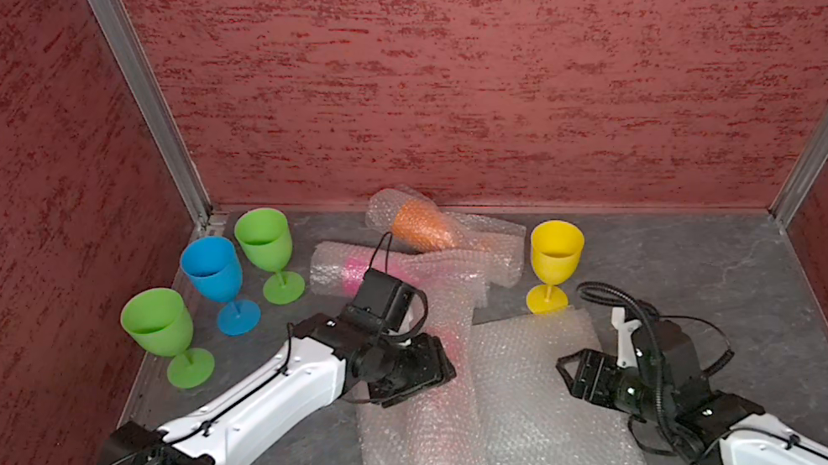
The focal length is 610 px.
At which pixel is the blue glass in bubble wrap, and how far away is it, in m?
(214, 263), 0.974 m
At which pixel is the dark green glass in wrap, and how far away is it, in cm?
(264, 235), 102.8 cm
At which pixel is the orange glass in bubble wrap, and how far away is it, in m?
(407, 216), 1.110 m
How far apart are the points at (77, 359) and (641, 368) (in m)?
0.786
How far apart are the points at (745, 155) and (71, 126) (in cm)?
113.2
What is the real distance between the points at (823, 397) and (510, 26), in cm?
77.3
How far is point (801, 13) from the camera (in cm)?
94.2
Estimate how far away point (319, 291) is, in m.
1.057
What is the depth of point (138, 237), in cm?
104.4
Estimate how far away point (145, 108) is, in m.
1.050
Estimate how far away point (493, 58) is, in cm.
99.0
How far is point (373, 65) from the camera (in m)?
1.002
